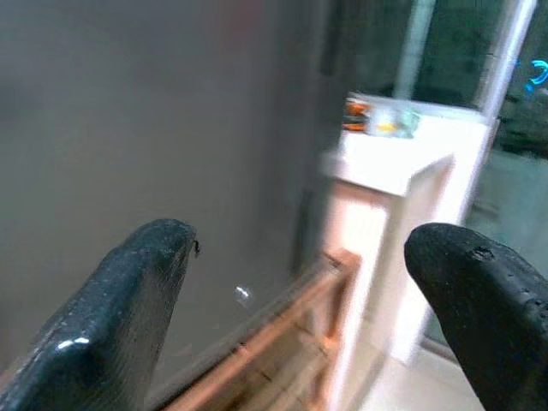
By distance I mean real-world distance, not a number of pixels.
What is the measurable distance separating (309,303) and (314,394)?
1.271 ft

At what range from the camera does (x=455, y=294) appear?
0.264 feet

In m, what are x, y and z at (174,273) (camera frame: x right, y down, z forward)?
(-0.023, 0.017, 0.083)

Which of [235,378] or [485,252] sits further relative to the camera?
[235,378]

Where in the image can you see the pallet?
(292,351)

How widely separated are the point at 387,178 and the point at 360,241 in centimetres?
12.9

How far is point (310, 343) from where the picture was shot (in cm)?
65.6

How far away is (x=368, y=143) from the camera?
806 mm

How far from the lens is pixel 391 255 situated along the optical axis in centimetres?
72.1

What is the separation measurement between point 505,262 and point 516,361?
1.8 cm

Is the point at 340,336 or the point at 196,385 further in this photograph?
the point at 340,336

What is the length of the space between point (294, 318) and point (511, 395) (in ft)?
1.265

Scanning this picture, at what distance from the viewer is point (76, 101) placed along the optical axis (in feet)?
0.569

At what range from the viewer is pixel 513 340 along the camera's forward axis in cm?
6.4

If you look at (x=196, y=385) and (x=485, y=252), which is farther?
(x=196, y=385)

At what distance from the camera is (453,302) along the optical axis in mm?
82

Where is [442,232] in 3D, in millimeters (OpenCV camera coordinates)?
(42, 7, 86)

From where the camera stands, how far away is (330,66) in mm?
361
